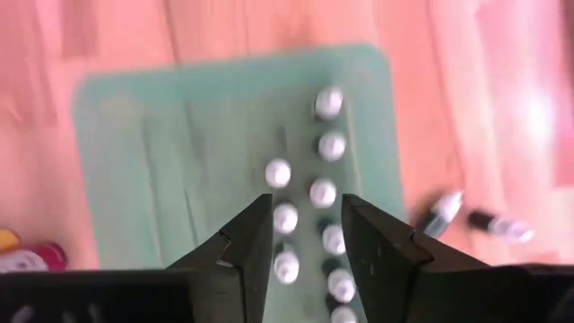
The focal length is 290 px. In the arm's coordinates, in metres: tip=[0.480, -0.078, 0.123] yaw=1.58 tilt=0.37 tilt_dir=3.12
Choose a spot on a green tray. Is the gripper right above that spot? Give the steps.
Green tray: pixel (184, 128)
Going straight down, the gripper lands at: (296, 183)
Gap right in the image ≈ -0.090 m
Gap up in the image ≈ 0.044 m
Image right, in the arm's axes = (cos(yaw), sin(yaw)) = (cos(1.58), sin(1.58)) = (-0.009, 1.000)
Image up, in the arm's axes = (-sin(yaw), cos(yaw)) = (-1.000, -0.009)
Move = gap right × image right + gap up × image up = -0.090 × (-0.009, 1.000) + 0.044 × (-1.000, -0.009) = (-0.043, -0.090) m
Goal = tip + move = (0.480, -0.078) + (-0.043, -0.090) = (0.437, -0.168) m
Distance to move = √((-0.043)² + (-0.090)²) = 0.100 m
Lined up (within 0.02 m)? 0.100 ≥ 0.02, so no
